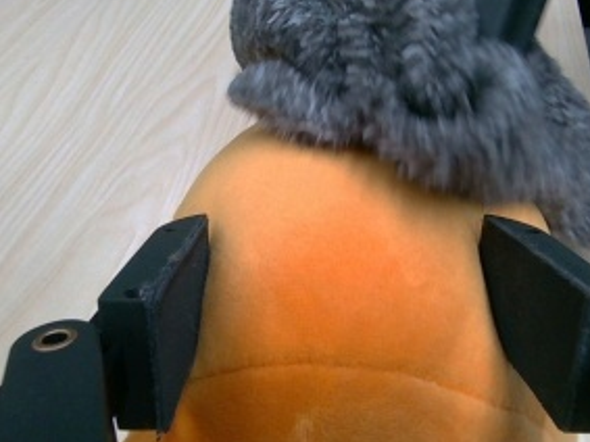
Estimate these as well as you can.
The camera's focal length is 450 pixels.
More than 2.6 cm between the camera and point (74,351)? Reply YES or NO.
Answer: YES.
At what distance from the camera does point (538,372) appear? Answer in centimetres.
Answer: About 7.4 cm.
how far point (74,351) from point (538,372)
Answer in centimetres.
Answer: About 7.2 cm.
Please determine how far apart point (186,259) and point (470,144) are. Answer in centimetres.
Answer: About 6.3 cm.
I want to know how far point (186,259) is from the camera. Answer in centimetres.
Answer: About 8.0 cm.
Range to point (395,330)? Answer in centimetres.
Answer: About 8.1 cm.
